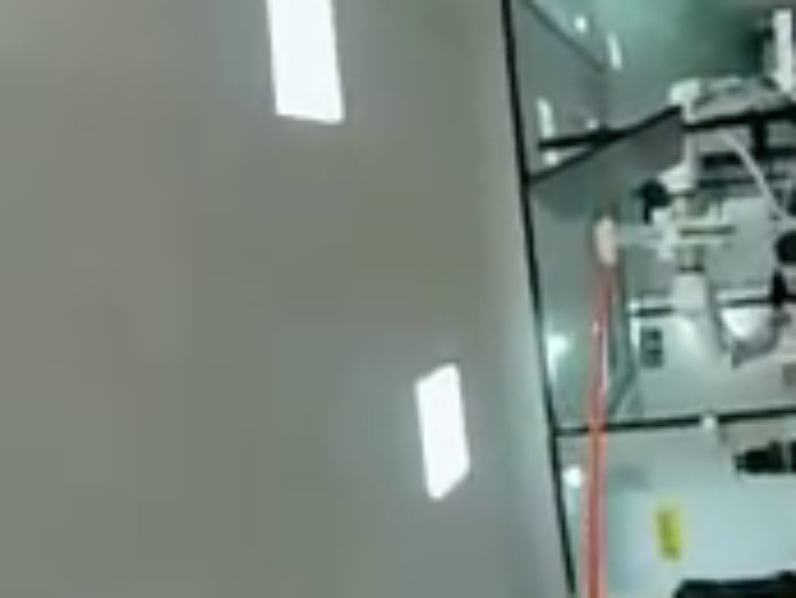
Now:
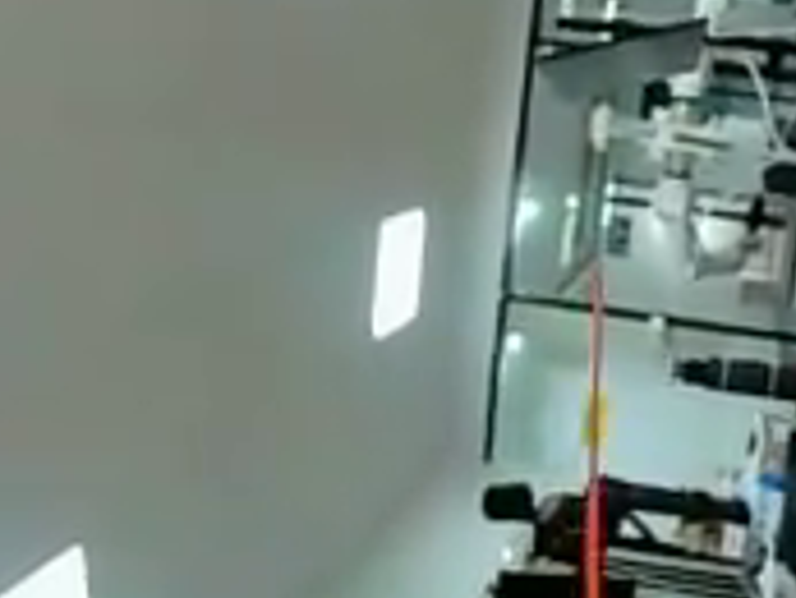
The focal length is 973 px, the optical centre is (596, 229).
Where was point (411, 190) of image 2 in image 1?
[436, 346]
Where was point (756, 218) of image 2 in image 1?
[779, 296]
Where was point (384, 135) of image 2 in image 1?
[394, 297]
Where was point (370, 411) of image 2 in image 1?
[440, 566]
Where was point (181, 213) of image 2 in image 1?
[214, 411]
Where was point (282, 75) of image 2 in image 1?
[285, 259]
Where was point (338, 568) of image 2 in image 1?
out of view
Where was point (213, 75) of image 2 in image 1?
[217, 271]
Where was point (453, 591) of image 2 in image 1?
out of view
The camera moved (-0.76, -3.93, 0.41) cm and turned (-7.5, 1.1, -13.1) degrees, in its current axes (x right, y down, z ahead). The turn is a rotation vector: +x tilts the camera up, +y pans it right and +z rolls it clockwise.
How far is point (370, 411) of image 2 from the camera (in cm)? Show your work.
In image 1: (440, 566)
Lens distortion: too large to triangulate
Depth by eye ≈ 450.9 cm
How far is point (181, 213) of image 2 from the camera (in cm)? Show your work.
In image 1: (214, 411)
Lens distortion: too large to triangulate
Depth by eye ≈ 275.5 cm
